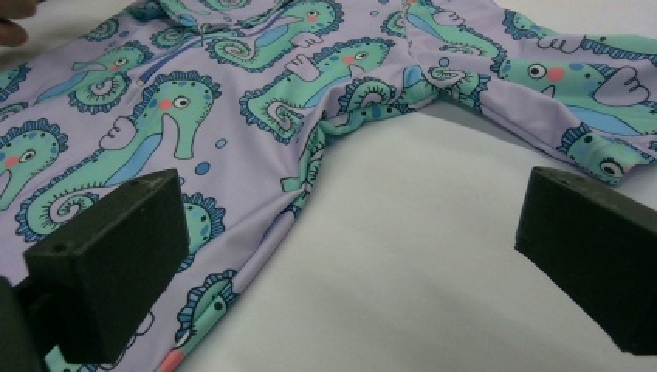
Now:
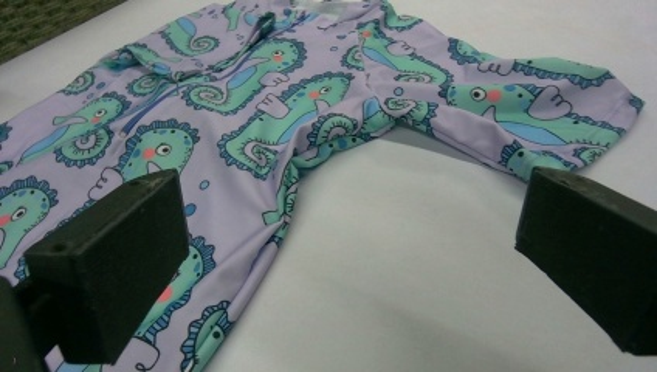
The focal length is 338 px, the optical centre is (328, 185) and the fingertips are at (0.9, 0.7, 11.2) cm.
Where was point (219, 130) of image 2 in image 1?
[242, 87]
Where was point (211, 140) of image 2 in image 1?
[233, 96]
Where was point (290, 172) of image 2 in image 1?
[316, 137]
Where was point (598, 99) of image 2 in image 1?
out of view
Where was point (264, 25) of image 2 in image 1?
out of view
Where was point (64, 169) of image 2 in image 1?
[76, 114]
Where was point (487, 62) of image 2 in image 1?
[549, 38]
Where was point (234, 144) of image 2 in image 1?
[258, 103]
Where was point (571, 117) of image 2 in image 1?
[647, 105]
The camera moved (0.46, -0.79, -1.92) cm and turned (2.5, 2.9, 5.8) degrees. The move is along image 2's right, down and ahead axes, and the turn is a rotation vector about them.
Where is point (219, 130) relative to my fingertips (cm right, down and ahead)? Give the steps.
In image 1: (242, 87)
Lens distortion: small
With the camera's turn undone = (242, 87) rotated by (-2.5, -2.9, -5.8) degrees = (216, 111)
Parallax in y = 111 - 130 = -19 px
Pixels from centre = 111 - 185 = -74 px
Depth = (focal length * move down - pixels from centre * move ahead) / parallax = (338 * (-0.79) - (-74) * (-1.92)) / (-19) = (-267.02 - 142.08) / (-19) = -409.1 / (-19) = 21.5 cm
Right of the camera = (x - centre x) * depth / focal length = (219 - 328) * 21.5 / 338 = -6.9 cm
Down from the camera = (y - centre y) * depth / focal length = (130 - 185) * 21.5 / 338 = -3.5 cm
From the fingertips = (right, down, depth) - fingertips = (-6.9, -3.5, 21.5) - (0.9, 0.7, 11.2) = (-7.8, -4.2, 10.3) cm
Would closing now pinch that exact spot? no
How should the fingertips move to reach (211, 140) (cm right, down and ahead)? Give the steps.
In image 1: (233, 96)
Lens distortion: small
With the camera's turn undone = (233, 96) rotated by (-2.5, -2.9, -5.8) degrees = (207, 121)
Parallax in y = 121 - 140 = -19 px
Pixels from centre = 121 - 185 = -64 px
Depth = (focal length * move down - pixels from centre * move ahead) / parallax = (338 * (-0.79) - (-64) * (-1.92)) / (-19) = (-267.02 - 122.88) / (-19) = -389.9 / (-19) = 20.5 cm
Right of the camera = (x - centre x) * depth / focal length = (211 - 328) * 20.5 / 338 = -7.1 cm
Down from the camera = (y - centre y) * depth / focal length = (140 - 185) * 20.5 / 338 = -2.7 cm
From the fingertips = (right, down, depth) - fingertips = (-7.1, -2.7, 20.5) - (0.9, 0.7, 11.2) = (-8.0, -3.4, 9.3) cm
Would closing now pinch that exact spot? no
